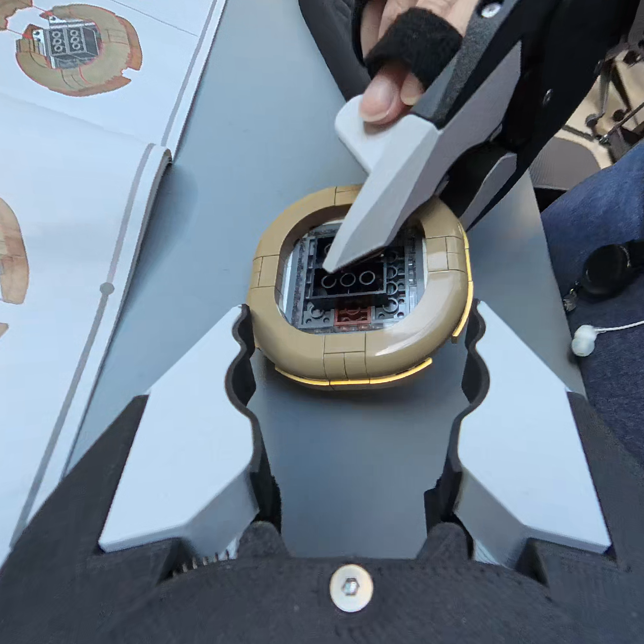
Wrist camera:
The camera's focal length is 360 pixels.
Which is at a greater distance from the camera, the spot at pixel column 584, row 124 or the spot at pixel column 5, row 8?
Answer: spot at pixel column 584, row 124
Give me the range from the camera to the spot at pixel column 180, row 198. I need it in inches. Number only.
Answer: 7.6
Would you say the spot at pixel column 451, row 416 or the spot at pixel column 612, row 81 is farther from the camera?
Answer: spot at pixel column 612, row 81
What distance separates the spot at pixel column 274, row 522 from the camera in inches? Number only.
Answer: 5.6
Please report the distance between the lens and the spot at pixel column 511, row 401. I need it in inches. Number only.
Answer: 3.2
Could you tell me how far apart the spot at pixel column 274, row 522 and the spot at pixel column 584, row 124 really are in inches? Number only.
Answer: 110.7
